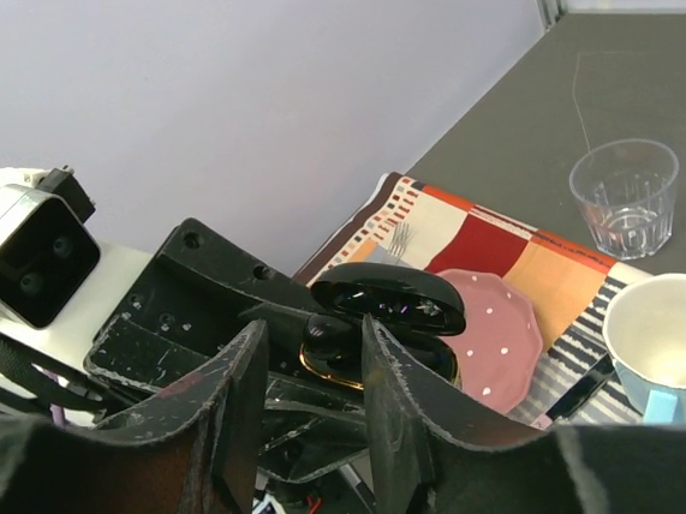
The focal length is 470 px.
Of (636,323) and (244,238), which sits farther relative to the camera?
(244,238)

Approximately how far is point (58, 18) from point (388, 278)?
51.4 centimetres

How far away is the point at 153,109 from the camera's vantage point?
0.557 metres

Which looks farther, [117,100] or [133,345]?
[117,100]

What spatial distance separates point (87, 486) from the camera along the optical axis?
0.131 feet

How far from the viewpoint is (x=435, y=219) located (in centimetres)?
62.6

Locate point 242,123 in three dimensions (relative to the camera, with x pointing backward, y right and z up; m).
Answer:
(-0.617, -0.133, 0.176)

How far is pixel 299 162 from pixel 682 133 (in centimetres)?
46.1

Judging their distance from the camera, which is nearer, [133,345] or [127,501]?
[127,501]

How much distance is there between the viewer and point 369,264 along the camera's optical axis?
156 mm

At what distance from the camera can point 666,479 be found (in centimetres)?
3.3

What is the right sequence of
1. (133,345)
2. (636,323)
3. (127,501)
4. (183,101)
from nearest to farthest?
(127,501)
(133,345)
(636,323)
(183,101)

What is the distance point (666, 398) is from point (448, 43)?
0.606 metres

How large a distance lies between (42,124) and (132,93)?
0.103 metres

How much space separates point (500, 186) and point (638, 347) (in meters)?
0.309

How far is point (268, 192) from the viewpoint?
673 millimetres

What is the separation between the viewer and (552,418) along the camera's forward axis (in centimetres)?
40.7

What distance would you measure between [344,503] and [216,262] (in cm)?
35.2

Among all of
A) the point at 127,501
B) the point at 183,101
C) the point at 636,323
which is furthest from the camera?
the point at 183,101

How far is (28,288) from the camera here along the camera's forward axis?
0.165 metres

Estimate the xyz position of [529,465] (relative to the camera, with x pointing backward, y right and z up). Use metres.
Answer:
(-0.041, 0.016, -0.018)

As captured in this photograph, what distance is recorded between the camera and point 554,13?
80.3cm

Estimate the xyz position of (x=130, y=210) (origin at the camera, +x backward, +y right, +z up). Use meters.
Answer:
(-0.590, -0.271, 0.059)
